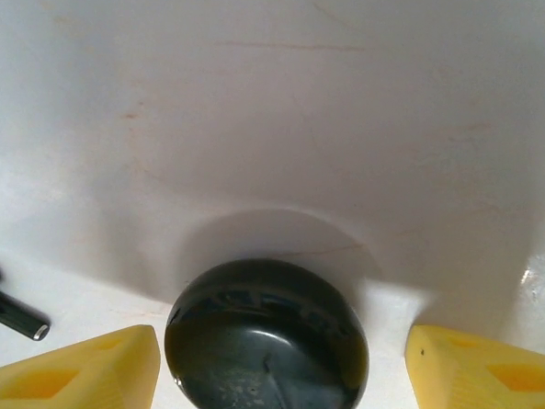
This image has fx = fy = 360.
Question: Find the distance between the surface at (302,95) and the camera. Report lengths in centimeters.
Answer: Close to 7.0 cm.

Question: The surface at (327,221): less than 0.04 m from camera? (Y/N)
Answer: N

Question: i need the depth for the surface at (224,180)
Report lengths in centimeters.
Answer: Depth: 8.2 cm.

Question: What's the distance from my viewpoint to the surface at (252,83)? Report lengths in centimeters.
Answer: Its depth is about 7.1 cm.

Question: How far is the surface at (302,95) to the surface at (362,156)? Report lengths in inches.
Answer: About 0.7 in apart.

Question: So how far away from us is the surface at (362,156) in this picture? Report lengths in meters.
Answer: The depth is 0.073 m.

